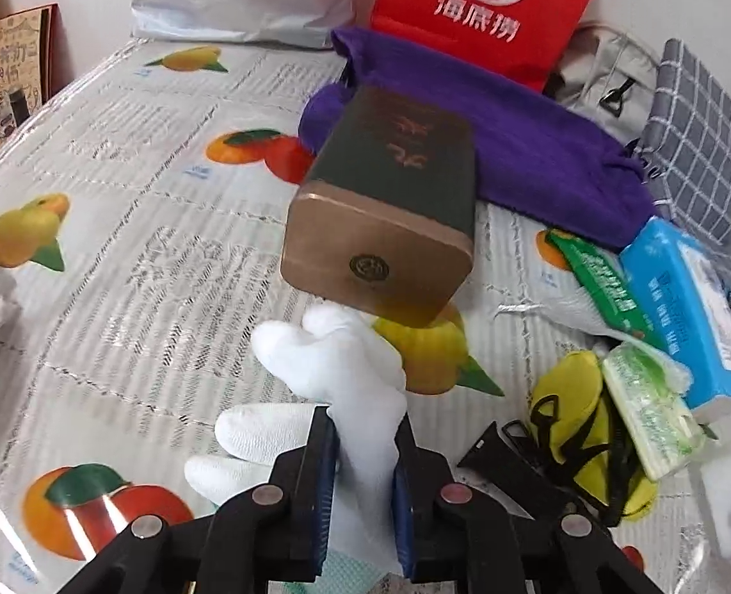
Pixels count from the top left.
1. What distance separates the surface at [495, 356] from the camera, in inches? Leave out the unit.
8.1
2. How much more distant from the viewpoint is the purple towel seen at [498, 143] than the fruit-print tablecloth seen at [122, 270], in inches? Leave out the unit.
6.4
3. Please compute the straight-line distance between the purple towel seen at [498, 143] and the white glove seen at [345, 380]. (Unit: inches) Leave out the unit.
12.2
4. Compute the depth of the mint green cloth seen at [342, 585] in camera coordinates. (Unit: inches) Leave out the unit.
4.5
